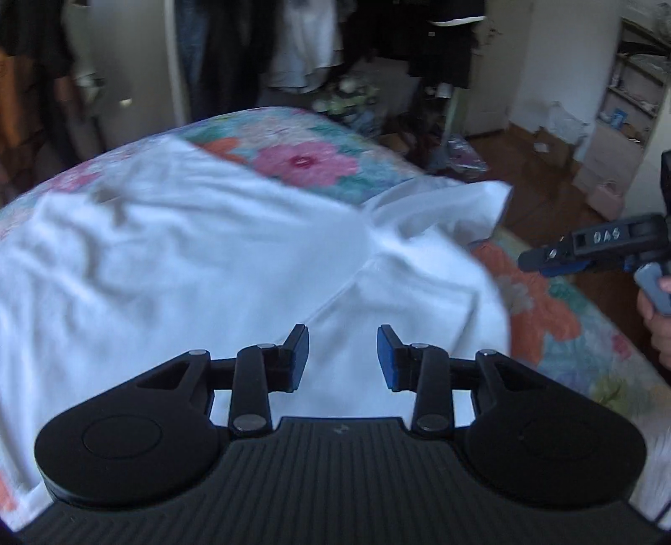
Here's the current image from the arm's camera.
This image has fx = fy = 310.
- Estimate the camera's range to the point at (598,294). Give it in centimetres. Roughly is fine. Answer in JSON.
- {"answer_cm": 116}
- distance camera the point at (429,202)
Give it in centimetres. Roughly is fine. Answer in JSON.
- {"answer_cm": 38}
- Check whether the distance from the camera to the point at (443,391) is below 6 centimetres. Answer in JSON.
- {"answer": false}
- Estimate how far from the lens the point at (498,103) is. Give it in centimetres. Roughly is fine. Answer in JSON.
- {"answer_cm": 221}
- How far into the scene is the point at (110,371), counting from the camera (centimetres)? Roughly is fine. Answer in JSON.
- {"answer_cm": 21}
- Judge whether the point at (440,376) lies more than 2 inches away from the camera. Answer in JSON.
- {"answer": true}
